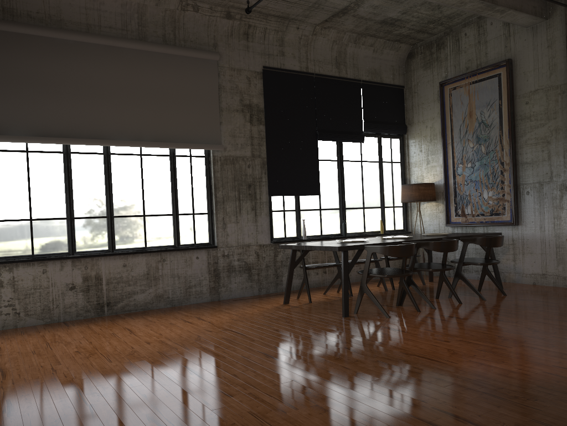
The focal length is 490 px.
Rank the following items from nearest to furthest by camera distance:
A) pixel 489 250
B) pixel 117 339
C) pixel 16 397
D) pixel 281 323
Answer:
pixel 16 397
pixel 117 339
pixel 281 323
pixel 489 250

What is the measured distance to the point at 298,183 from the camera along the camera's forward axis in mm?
9931

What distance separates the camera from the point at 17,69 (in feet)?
23.9

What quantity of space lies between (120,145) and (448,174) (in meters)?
6.69

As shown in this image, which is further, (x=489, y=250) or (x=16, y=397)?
(x=489, y=250)

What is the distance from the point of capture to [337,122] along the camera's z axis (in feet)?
34.3

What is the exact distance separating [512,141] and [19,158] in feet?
27.8

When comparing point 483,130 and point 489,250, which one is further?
point 483,130

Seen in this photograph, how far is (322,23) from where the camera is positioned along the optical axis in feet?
31.9

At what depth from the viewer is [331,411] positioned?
3.54 metres

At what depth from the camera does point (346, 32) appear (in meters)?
10.3

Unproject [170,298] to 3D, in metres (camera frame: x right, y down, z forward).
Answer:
(-1.95, 1.21, 8.49)

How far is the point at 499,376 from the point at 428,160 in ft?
24.9

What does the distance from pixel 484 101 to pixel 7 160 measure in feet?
28.1

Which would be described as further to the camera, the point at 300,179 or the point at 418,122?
the point at 418,122

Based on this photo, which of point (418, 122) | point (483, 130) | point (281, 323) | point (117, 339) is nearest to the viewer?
point (117, 339)

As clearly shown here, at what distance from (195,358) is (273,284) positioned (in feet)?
14.7

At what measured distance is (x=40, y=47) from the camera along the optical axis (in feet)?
24.4

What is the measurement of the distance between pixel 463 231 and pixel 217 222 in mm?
5165

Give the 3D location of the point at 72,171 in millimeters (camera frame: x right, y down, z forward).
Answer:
(-3346, -915, 7794)

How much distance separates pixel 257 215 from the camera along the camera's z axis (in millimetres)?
9414

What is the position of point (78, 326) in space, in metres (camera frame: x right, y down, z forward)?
(-3.00, 1.42, 7.17)

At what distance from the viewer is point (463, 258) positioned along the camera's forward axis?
7893mm
